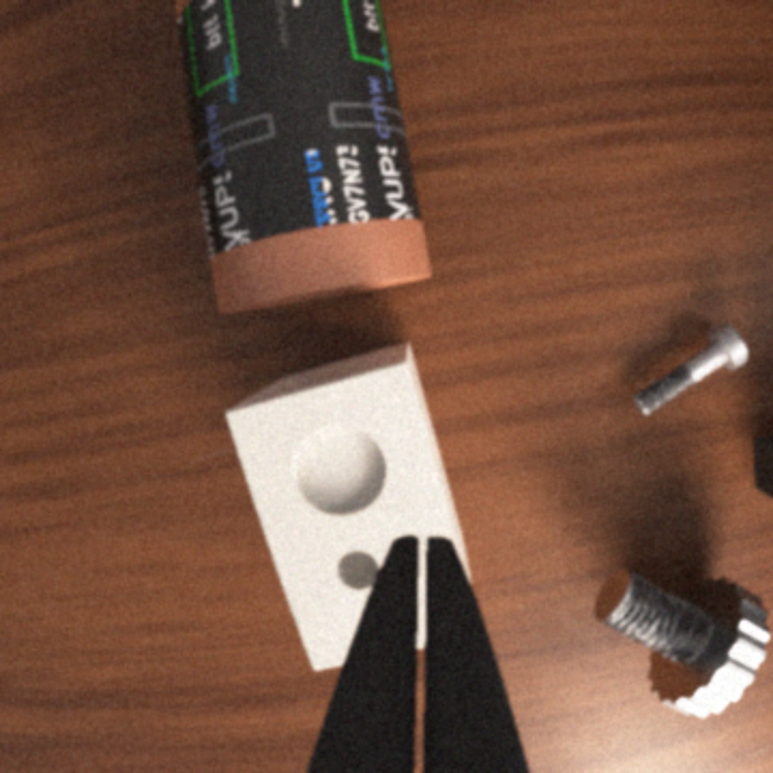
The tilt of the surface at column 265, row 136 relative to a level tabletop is 9°.
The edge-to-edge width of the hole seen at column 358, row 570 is 0.01 m.
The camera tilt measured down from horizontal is 83°.
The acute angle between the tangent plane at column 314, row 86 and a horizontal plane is 18°.
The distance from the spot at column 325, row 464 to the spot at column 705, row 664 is 0.14 m.
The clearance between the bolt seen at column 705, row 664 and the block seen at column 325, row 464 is 0.05 m.
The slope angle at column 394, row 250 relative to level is 46°.
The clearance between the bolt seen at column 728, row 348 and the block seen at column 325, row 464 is 0.07 m.
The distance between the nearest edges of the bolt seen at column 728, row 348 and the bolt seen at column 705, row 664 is 0.05 m.
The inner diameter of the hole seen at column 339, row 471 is 0.02 m.
